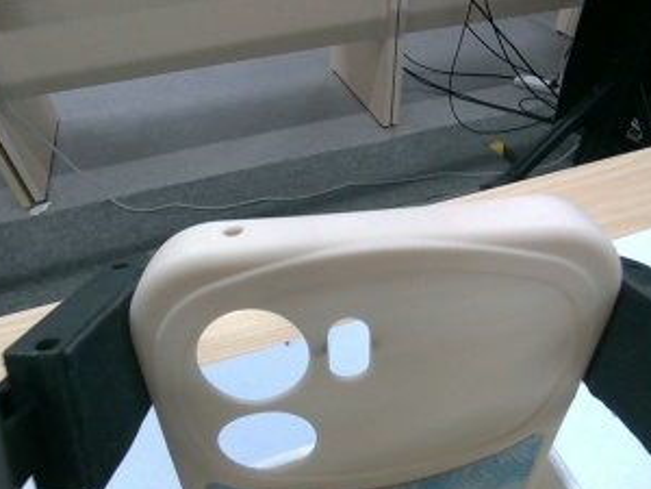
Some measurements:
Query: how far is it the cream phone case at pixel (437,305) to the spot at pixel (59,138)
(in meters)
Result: 2.04 m
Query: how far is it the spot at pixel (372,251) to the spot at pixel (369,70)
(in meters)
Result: 1.77 m
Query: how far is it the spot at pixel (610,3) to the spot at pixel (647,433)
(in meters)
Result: 1.36 m
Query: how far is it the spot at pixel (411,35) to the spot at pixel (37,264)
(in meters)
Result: 1.86 m
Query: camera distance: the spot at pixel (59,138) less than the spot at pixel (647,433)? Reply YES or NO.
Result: NO
